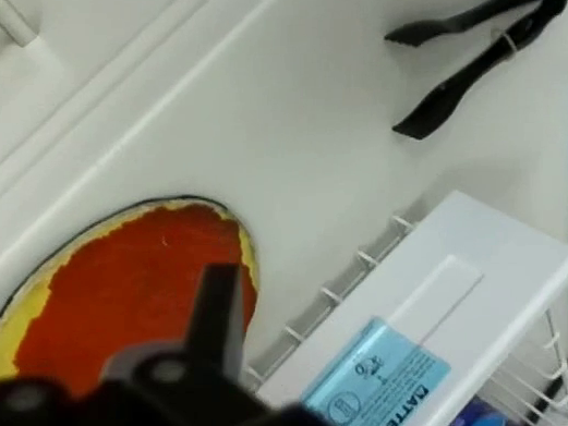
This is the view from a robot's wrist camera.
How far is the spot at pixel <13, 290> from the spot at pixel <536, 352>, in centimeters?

42.1 cm

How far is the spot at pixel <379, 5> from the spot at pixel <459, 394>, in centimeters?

22.8 cm

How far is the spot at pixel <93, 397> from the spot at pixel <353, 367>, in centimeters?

36.4 cm

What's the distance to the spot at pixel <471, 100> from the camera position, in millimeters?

571 mm

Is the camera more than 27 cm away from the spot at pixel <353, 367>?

Yep

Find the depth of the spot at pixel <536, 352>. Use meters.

0.634 m

